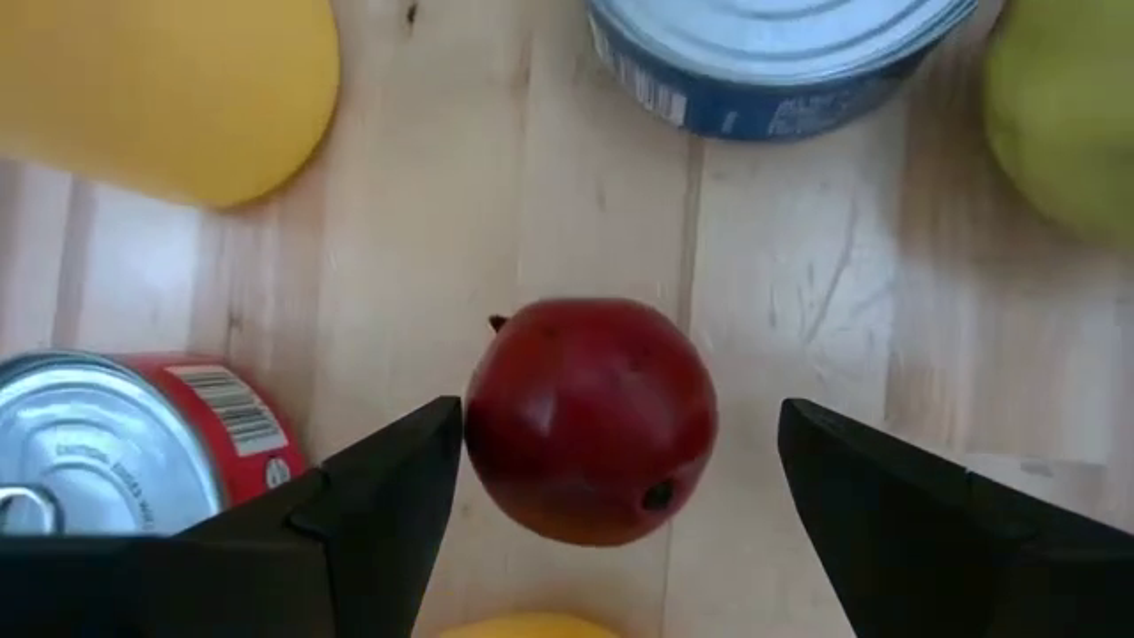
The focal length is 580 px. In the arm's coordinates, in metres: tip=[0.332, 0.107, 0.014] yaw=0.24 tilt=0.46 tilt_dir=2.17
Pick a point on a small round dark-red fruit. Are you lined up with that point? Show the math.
Small round dark-red fruit: at (590, 419)
Spot straight below the gripper: (623, 420)
Error right in the image ≈ -0.004 m
Error up in the image ≈ 0.002 m
Image right, in the arm's axes = (cos(yaw), sin(yaw)) = (cos(0.24), sin(0.24)) = (0.971, 0.238)
Image up, in the arm's axes = (-sin(yaw), cos(yaw)) = (-0.238, 0.971)
Move = error right · image right + error up · image up = -0.004 · (0.971, 0.238) + 0.002 · (-0.238, 0.971) = (-0.004, 0.001) m
New position = tip + move = (0.332, 0.107) + (-0.004, 0.001) = (0.328, 0.108) m
Length of the move = √((-0.004)² + 0.001²) = 0.004 m
Lined up (within 0.02 m)? 0.004 < 0.02, so yes
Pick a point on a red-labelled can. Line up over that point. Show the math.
Red-labelled can: at (107, 461)
Spot straight below the gripper: (623, 420)
Error right in the image ≈ -0.113 m
Error up in the image ≈ -0.011 m
Image right, in the arm's axes = (cos(yaw), sin(yaw)) = (cos(0.24), sin(0.24)) = (0.971, 0.238)
Image up, in the arm's axes = (-sin(yaw), cos(yaw)) = (-0.238, 0.971)
Move = error right · image right + error up · image up = -0.113 · (0.971, 0.238) + (-0.011) · (-0.238, 0.971) = (-0.107, -0.038) m
New position = tip + move = (0.332, 0.107) + (-0.107, -0.038) = (0.225, 0.069) m
Length of the move = √((-0.107)² + (-0.038)²) = 0.114 m
Lined up already (within 0.02 m)? 0.114 ≥ 0.02, so no
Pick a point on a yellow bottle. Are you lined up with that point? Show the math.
Yellow bottle: at (169, 89)
Spot straight below the gripper: (623, 420)
Error right in the image ≈ -0.084 m
Error up in the image ≈ 0.063 m
Image right, in the arm's axes = (cos(yaw), sin(yaw)) = (cos(0.24), sin(0.24)) = (0.971, 0.238)
Image up, in the arm's axes = (-sin(yaw), cos(yaw)) = (-0.238, 0.971)
Move = error right · image right + error up · image up = -0.084 · (0.971, 0.238) + 0.063 · (-0.238, 0.971) = (-0.097, 0.041) m
New position = tip + move = (0.332, 0.107) + (-0.097, 0.041) = (0.235, 0.148) m
Length of the move = √((-0.097)² + 0.041²) = 0.105 m
Lined up (within 0.02 m)? 0.105 ≥ 0.02, so no
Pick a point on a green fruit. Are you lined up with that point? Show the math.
Green fruit: at (1064, 107)
Spot straight below the gripper: (623, 420)
Error right in the image ≈ 0.069 m
Error up in the image ≈ 0.050 m
Image right, in the arm's axes = (cos(yaw), sin(yaw)) = (cos(0.24), sin(0.24)) = (0.971, 0.238)
Image up, in the arm's axes = (-sin(yaw), cos(yaw)) = (-0.238, 0.971)
Move = error right · image right + error up · image up = 0.069 · (0.971, 0.238) + 0.050 · (-0.238, 0.971) = (0.055, 0.065) m
New position = tip + move = (0.332, 0.107) + (0.055, 0.065) = (0.387, 0.172) m
Length of the move = √(0.055² + 0.065²) = 0.085 m
Lined up (within 0.02 m)? 0.085 ≥ 0.02, so no
